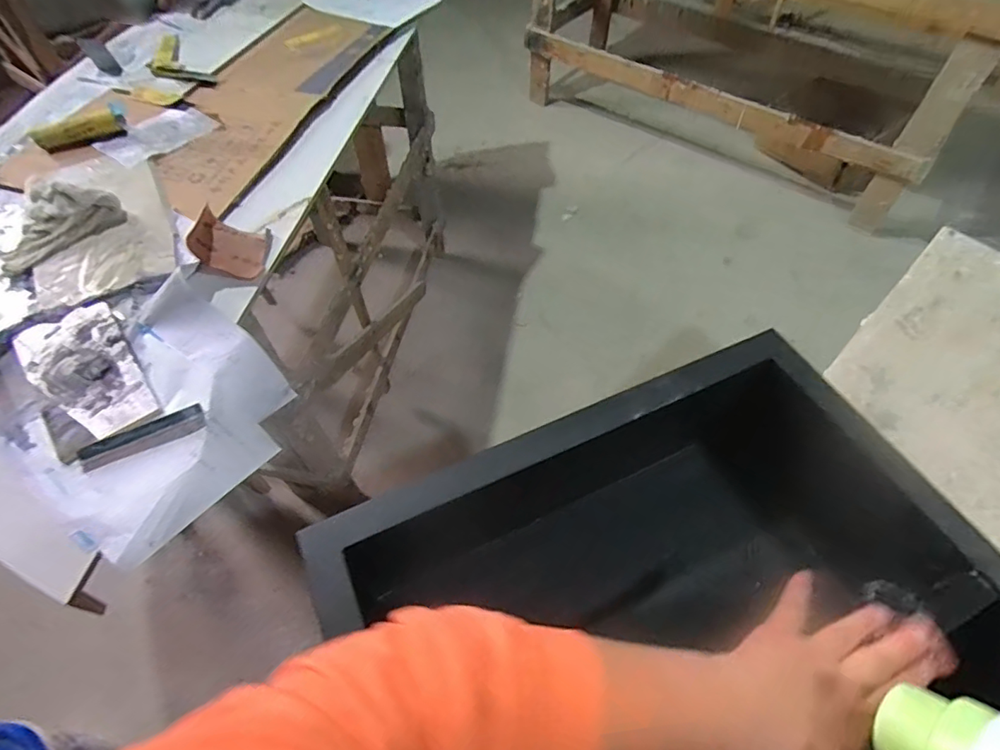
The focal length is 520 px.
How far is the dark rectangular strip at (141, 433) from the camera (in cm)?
63.4
